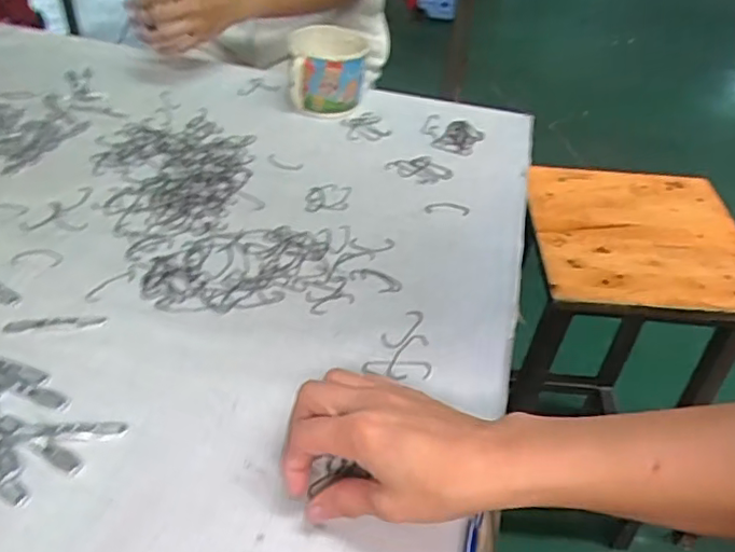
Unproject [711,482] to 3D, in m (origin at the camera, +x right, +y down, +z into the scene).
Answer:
(0.162, 0.097, 0.296)

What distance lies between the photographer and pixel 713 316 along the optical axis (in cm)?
80.2

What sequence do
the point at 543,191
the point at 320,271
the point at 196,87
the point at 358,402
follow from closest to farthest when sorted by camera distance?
the point at 358,402, the point at 320,271, the point at 196,87, the point at 543,191

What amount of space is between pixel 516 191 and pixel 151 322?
38.6 centimetres

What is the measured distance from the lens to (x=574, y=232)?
886 mm

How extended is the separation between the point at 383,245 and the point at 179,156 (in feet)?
0.796

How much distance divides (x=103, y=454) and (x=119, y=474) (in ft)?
0.061

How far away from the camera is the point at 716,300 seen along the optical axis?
806mm

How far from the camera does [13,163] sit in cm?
61.4

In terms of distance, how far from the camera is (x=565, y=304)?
0.784 metres

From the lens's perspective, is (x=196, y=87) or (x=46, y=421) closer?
(x=46, y=421)

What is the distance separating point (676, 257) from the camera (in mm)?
866

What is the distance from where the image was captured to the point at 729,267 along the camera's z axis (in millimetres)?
858

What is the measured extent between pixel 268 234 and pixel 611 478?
1.165 ft

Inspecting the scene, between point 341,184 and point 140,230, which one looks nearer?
point 140,230

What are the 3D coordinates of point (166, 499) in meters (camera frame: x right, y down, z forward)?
(-0.120, 0.134, 0.377)

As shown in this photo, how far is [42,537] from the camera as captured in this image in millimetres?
353

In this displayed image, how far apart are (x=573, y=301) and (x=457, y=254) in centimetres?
28.5

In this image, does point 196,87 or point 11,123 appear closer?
point 11,123

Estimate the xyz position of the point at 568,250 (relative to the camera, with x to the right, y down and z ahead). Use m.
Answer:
(0.272, -0.034, 0.854)

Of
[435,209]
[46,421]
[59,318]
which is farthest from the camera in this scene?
[435,209]

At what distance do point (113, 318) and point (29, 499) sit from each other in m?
0.147

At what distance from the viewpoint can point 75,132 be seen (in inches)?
26.36
